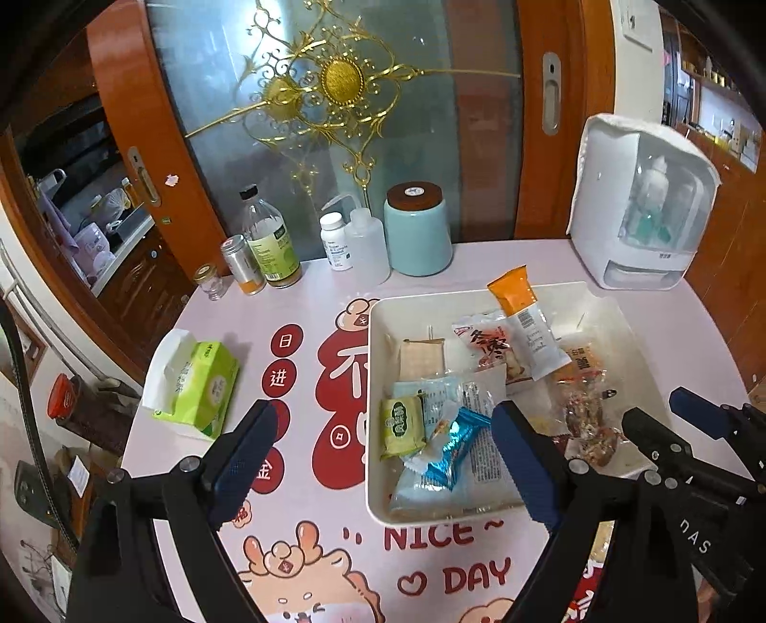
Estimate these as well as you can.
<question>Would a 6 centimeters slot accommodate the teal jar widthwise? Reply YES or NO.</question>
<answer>NO</answer>
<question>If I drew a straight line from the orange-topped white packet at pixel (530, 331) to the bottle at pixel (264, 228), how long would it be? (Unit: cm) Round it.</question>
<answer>42 centimeters</answer>
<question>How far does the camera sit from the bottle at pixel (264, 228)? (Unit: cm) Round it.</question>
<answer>44 centimeters</answer>
